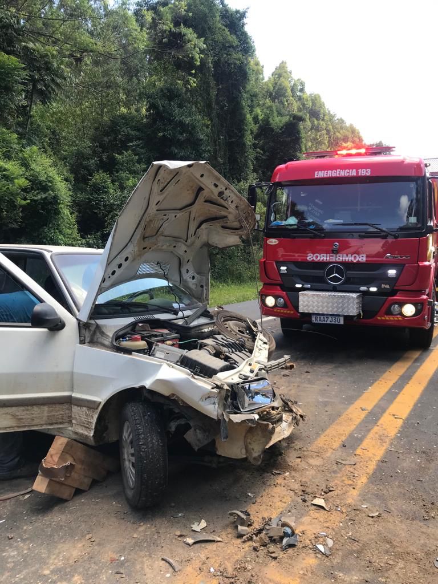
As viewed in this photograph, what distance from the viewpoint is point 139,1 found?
23.3 m

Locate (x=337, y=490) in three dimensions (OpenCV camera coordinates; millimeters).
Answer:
(793, 1322, 3096)

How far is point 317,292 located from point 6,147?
9920mm

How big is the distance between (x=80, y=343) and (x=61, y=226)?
10.4 m

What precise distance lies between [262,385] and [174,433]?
866 mm

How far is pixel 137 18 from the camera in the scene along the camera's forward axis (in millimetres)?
24109

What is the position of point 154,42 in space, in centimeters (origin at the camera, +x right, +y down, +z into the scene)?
(-290, -1127, 2097)

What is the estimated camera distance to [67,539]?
2662 mm

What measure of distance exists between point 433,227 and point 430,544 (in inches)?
188

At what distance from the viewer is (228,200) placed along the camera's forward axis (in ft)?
12.6

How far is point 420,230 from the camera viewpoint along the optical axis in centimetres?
598

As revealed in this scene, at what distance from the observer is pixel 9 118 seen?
13.7 metres

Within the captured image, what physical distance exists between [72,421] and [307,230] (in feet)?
14.3

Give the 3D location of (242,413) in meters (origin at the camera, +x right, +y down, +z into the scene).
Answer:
(0.14, 0.72, 2.75)

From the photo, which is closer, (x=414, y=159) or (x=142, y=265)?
(x=142, y=265)

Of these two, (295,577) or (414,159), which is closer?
(295,577)

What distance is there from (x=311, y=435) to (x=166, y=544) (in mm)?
1769

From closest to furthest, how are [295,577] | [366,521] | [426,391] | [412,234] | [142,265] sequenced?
[295,577] < [366,521] < [142,265] < [426,391] < [412,234]

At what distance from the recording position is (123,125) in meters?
19.9

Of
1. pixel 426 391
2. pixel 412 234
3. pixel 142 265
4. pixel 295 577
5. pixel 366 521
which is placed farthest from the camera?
pixel 412 234

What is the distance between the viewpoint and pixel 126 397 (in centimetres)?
316

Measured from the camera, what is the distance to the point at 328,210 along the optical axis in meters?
6.56

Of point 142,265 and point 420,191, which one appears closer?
point 142,265
